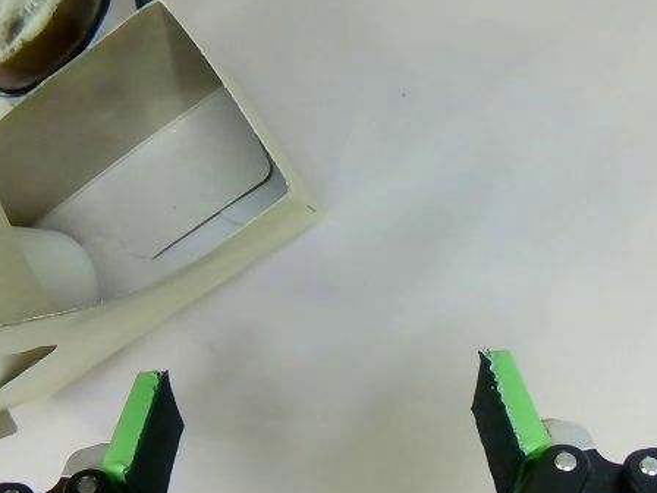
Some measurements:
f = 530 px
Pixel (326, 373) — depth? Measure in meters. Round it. I'd say 0.24 m.
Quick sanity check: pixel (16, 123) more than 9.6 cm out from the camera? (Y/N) Y.
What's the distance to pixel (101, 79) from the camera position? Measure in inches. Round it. It's roughly 7 in from the lens.
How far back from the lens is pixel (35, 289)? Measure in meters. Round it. 0.16 m.
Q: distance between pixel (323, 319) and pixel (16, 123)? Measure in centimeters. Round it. ~16 cm
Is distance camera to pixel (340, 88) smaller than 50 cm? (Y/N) Y.
